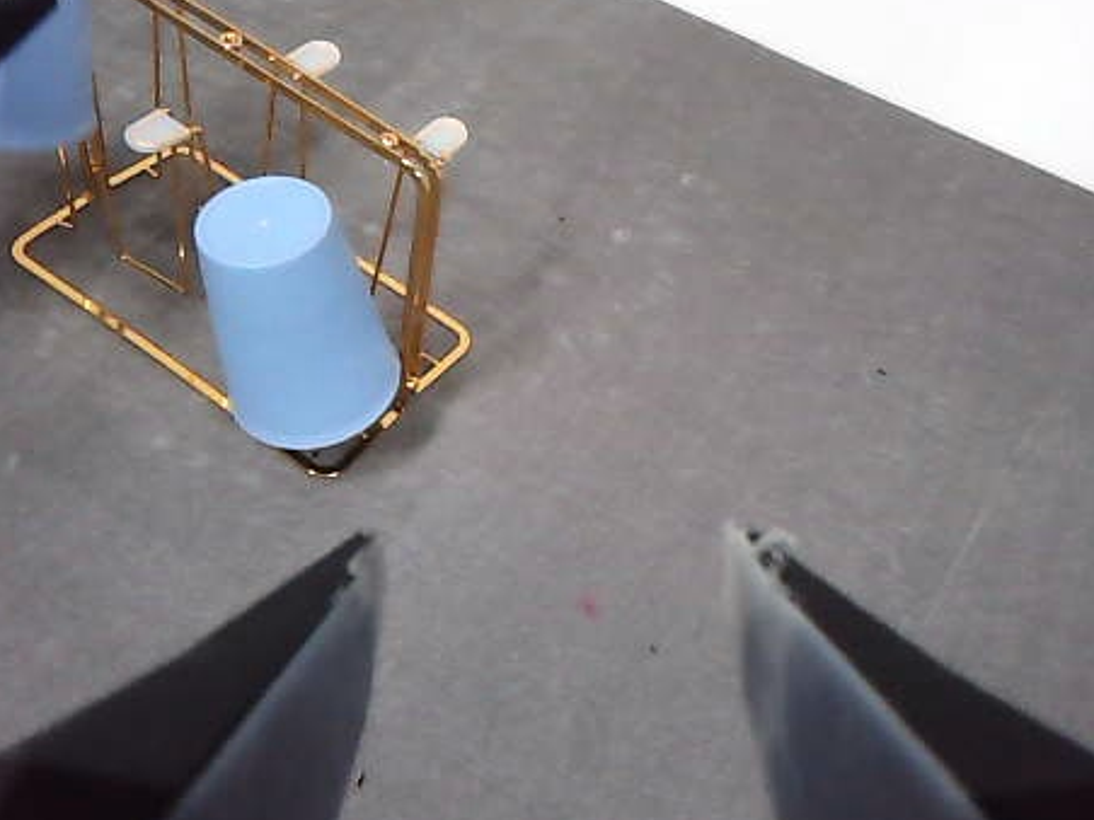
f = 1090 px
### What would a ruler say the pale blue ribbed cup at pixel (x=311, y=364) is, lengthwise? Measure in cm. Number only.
12.3

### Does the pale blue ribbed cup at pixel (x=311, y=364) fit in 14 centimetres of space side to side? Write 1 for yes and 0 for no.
1

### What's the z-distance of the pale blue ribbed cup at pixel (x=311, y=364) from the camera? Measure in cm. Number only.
46.3

